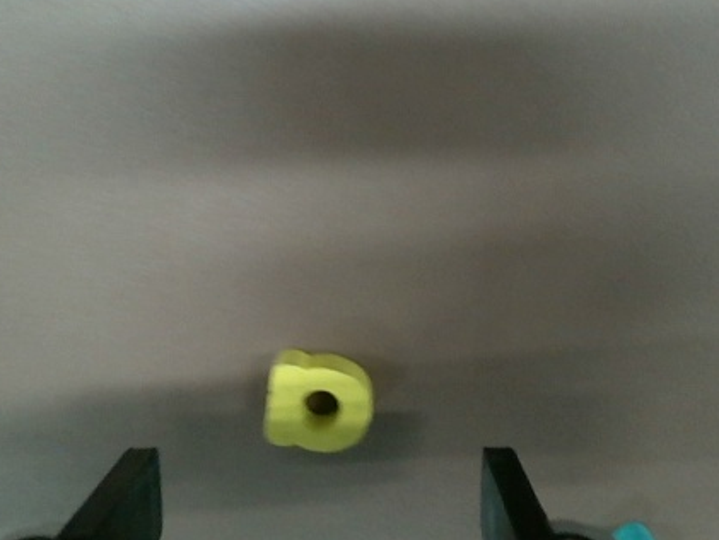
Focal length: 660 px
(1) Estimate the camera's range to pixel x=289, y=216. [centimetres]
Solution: 15.0 cm
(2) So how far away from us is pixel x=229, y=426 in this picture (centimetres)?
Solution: 17.3 cm
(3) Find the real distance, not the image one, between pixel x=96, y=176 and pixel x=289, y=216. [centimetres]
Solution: 4.4 cm
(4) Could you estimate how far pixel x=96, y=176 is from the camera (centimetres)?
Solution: 14.7 cm
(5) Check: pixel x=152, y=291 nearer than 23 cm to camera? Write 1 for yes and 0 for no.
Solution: 1
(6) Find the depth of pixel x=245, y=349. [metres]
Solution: 0.164 m
